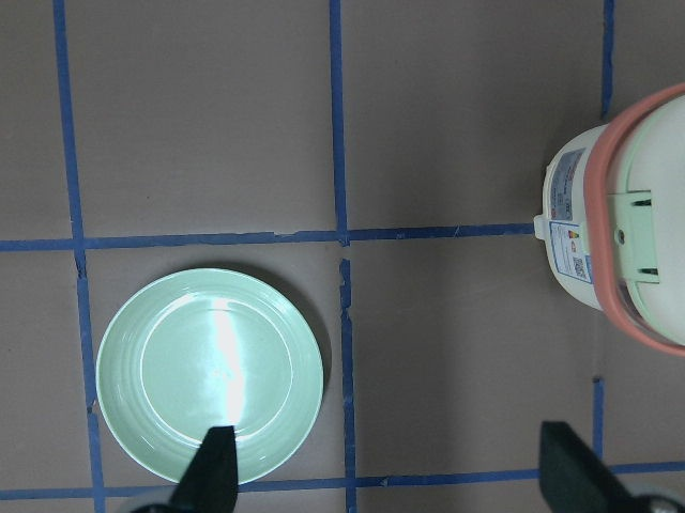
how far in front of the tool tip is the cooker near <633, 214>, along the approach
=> ~6 in
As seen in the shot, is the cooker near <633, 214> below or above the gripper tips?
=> Above
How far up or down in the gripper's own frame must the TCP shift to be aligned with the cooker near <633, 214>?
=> Up 3 in
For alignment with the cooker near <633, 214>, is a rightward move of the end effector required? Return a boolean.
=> True
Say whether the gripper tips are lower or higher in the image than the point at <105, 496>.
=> Higher
